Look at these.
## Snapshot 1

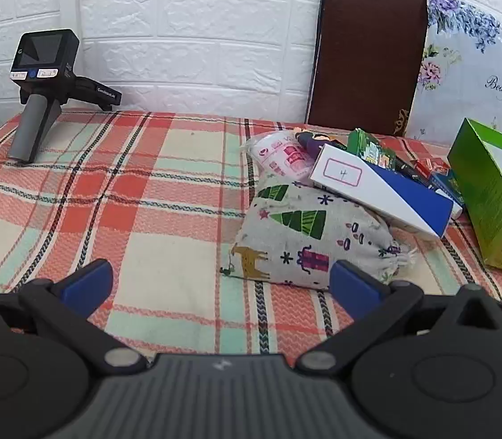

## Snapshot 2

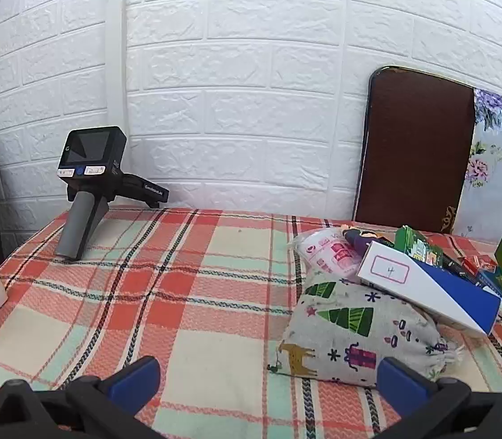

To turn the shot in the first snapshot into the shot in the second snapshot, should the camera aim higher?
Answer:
Yes
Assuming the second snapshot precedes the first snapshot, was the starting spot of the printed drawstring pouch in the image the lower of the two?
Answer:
Yes
